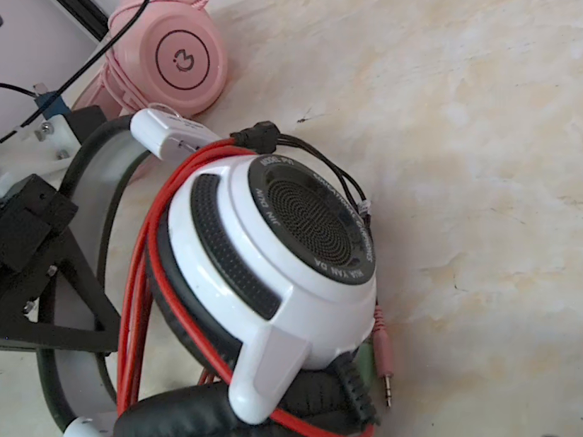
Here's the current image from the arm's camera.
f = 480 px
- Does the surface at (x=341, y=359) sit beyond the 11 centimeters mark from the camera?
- Yes
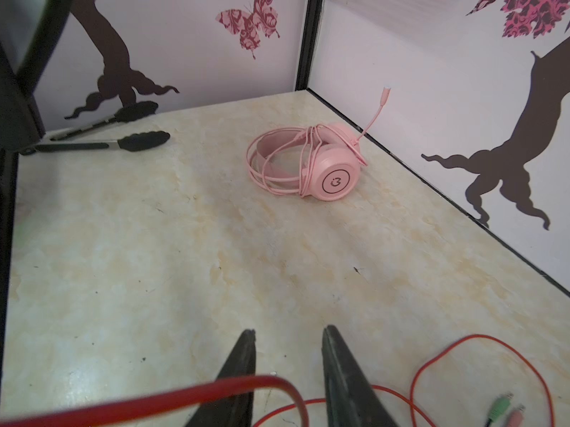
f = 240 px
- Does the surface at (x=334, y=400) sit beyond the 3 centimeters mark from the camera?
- Yes
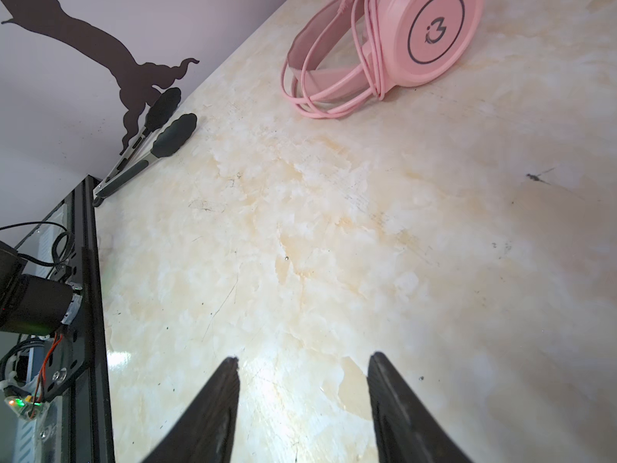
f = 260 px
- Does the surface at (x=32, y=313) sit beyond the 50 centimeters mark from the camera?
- No
